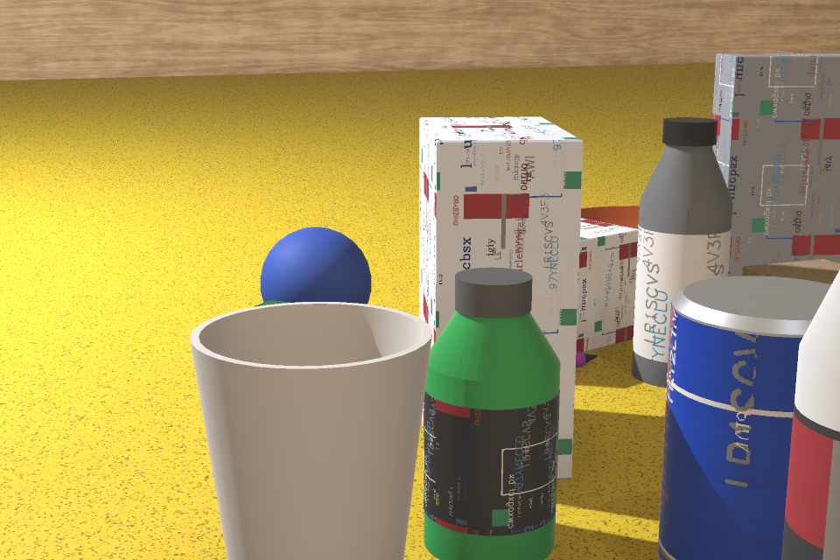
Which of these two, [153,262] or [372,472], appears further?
[153,262]

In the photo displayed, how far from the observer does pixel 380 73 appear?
341.8 cm

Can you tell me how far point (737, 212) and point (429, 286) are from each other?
0.314 meters

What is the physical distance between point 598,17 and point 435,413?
3532mm

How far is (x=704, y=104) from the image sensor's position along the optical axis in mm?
2460

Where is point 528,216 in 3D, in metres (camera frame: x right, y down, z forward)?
(0.048, -0.028, 0.513)

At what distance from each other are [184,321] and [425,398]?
382 millimetres

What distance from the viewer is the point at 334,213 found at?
47.57 inches

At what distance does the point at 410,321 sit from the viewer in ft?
1.375

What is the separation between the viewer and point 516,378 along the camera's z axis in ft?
1.442

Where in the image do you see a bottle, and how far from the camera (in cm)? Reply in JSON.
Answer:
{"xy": [677, 236], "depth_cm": 65.0}

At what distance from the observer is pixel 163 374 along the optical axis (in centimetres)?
69.4

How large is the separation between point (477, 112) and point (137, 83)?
1.128 m

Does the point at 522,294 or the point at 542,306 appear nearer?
the point at 522,294

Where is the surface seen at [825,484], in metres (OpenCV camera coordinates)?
(0.113, 0.057, 0.328)

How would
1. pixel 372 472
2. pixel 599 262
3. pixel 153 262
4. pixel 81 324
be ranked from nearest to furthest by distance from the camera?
pixel 372 472 → pixel 599 262 → pixel 81 324 → pixel 153 262

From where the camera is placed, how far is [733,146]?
775 millimetres

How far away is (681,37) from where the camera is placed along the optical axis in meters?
3.968
